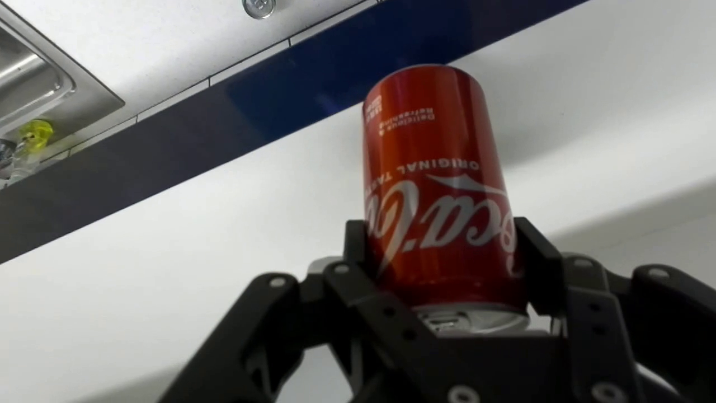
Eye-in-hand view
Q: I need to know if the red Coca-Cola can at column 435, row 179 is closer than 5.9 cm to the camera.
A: No
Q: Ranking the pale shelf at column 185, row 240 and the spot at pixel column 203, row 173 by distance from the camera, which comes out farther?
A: pale shelf at column 185, row 240
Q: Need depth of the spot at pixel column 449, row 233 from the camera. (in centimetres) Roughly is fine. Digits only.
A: 13
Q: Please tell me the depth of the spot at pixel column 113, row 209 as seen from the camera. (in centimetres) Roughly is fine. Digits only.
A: 23
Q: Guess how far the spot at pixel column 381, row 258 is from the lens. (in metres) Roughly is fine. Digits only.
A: 0.14
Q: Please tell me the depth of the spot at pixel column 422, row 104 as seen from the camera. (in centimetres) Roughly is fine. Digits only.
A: 16
